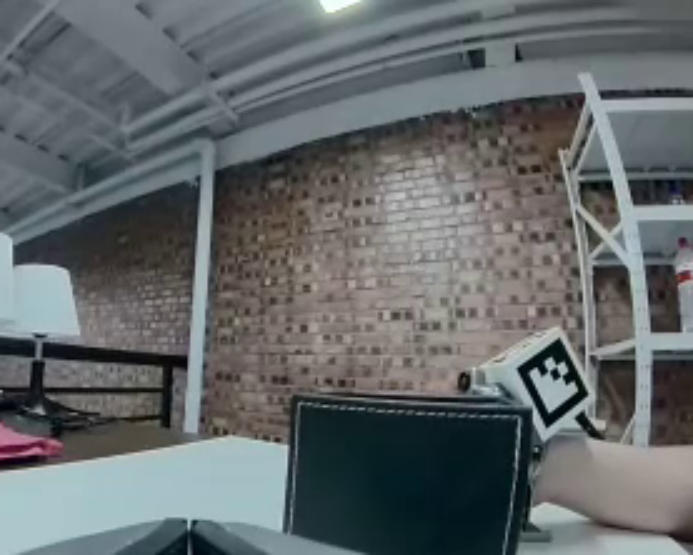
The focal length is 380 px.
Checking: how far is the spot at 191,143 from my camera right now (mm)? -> Around 2610mm.
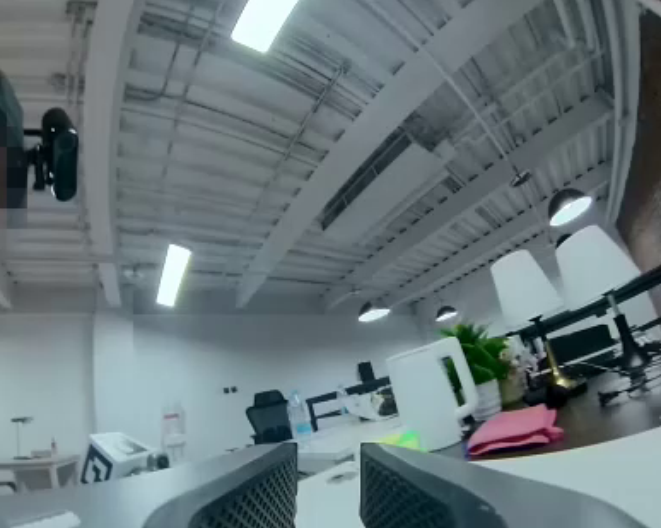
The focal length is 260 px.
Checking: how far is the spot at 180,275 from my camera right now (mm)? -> Around 2458mm.
